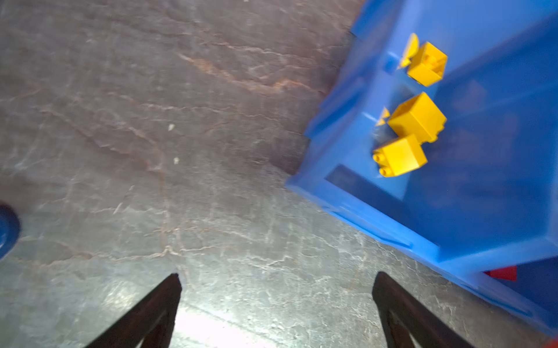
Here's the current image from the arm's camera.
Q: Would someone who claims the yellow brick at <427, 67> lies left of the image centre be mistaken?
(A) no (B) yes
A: (B)
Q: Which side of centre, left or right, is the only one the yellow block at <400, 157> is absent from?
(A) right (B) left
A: (B)
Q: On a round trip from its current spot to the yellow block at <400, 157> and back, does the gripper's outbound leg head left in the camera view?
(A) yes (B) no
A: (B)
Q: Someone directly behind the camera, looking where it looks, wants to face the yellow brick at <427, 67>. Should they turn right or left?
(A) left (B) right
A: (B)
